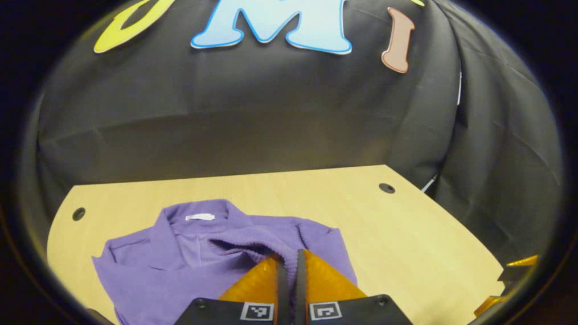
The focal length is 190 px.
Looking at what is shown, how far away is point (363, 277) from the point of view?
0.225 metres

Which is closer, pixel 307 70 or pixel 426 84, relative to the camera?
pixel 307 70

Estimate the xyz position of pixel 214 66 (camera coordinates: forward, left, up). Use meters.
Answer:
(0.332, 0.165, 0.249)

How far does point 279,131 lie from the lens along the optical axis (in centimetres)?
46.4

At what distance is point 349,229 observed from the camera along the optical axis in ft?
1.096

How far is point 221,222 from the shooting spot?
0.298m

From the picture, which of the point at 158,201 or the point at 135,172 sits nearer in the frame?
the point at 158,201

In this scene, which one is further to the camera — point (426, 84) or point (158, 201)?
point (426, 84)

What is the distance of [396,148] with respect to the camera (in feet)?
1.992

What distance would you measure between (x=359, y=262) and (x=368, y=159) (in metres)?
0.446

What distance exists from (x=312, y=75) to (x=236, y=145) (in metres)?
0.275

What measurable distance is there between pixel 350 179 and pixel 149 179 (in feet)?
2.054

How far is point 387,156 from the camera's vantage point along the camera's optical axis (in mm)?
633

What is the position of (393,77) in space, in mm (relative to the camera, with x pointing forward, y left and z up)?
(426, -312, 300)

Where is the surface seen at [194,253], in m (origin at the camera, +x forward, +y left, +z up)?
(0.224, 0.151, -0.160)

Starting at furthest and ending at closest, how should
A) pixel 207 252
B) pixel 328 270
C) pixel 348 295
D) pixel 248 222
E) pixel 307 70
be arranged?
pixel 307 70 → pixel 248 222 → pixel 207 252 → pixel 328 270 → pixel 348 295

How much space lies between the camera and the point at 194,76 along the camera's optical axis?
33.4cm

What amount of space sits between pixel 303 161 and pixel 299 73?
287mm

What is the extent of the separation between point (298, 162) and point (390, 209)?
303mm

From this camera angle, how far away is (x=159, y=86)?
32.4 cm

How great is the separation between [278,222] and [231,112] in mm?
299

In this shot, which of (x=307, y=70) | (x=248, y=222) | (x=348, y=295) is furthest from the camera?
(x=307, y=70)

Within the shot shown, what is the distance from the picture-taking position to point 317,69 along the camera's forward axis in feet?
1.252
